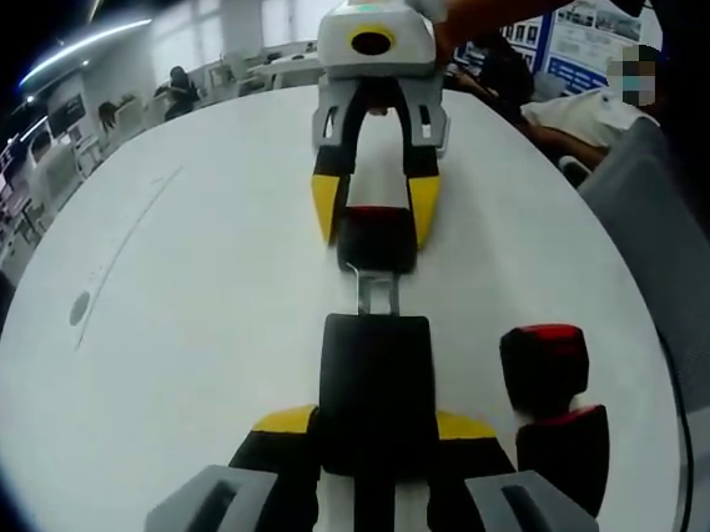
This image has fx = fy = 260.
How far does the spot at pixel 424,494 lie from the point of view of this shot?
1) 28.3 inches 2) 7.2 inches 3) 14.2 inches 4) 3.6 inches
4) 3.6 inches
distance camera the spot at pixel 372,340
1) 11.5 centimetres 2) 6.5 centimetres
1) 11.5 centimetres
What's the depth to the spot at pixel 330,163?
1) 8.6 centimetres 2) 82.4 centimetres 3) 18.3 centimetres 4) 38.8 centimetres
3) 18.3 centimetres
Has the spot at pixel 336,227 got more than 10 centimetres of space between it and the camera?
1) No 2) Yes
2) Yes
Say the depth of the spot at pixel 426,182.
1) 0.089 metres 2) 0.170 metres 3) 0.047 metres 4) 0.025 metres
2) 0.170 metres
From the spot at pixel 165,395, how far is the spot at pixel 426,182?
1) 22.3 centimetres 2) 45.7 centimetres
1) 22.3 centimetres
